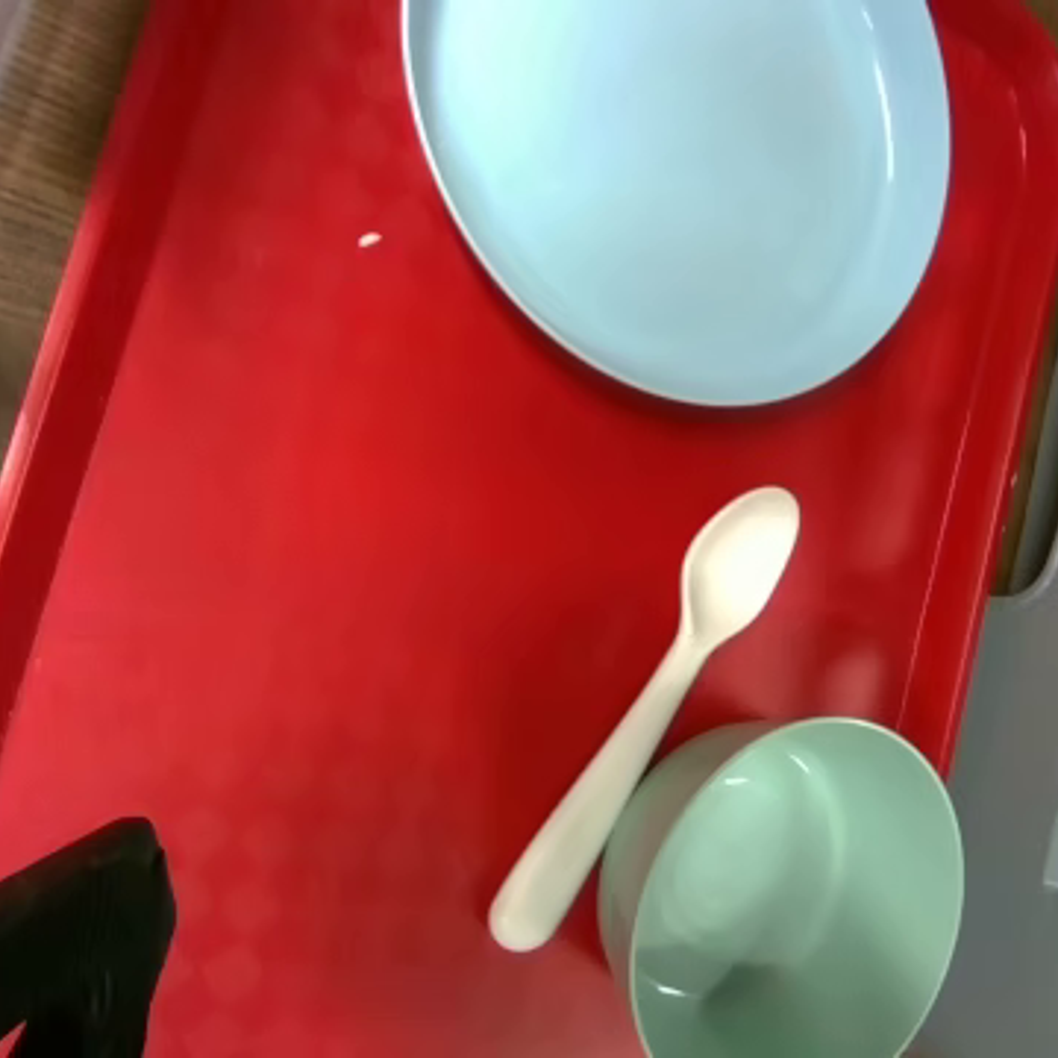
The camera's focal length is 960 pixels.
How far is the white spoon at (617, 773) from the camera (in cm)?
28.5
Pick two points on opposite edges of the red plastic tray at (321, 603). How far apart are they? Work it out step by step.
Real size ≈ 29.6 cm
Edges: (27, 405), (981, 613)
Size in the image = √((981 − 27)² + (613 − 405)²) = 976 px
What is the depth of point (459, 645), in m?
0.27
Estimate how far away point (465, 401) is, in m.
0.27
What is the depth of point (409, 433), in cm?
26.0
